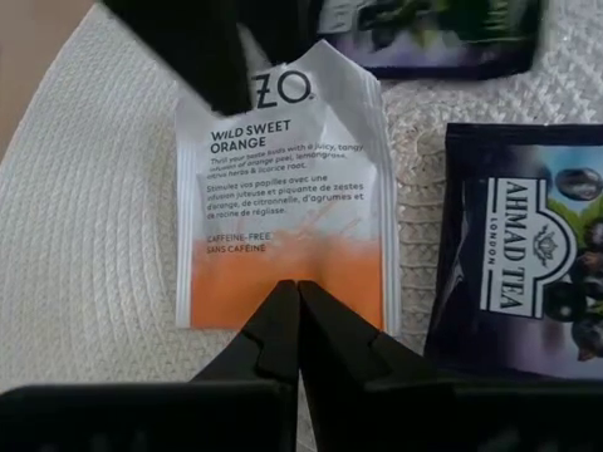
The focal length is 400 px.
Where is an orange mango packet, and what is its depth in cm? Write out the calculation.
Location: (288, 192)
Edges: (177, 187), (393, 187)
Apparent size = 393 - 177 = 216 px
Real size: about 6.2 cm
Depth = focal length * real size / apparent size = 400 * 6.2 / 216 = 11.5 cm
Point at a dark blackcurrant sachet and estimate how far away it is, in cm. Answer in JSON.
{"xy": [545, 313], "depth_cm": 8.3}
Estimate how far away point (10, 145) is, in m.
0.171
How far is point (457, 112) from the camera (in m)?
0.106
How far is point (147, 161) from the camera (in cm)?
14.0
